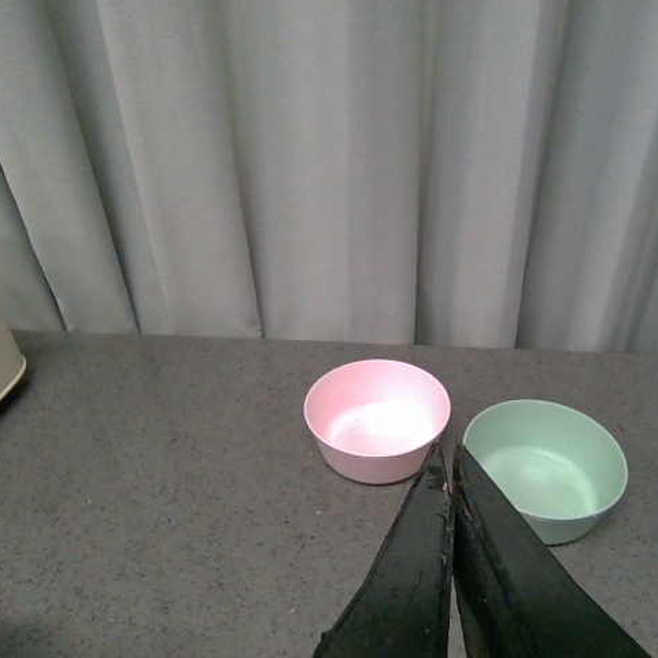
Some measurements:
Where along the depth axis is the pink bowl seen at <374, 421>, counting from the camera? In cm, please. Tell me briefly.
Depth: 50 cm.
